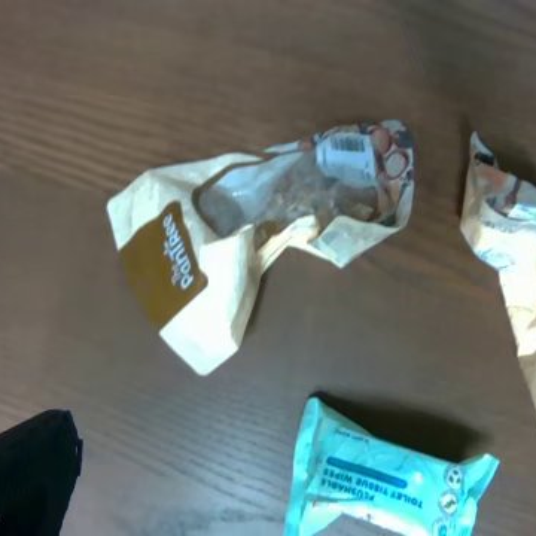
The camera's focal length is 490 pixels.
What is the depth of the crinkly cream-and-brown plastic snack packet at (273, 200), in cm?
33.8
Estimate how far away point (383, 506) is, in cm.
28.0
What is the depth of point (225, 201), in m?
0.329
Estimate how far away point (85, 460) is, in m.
0.341
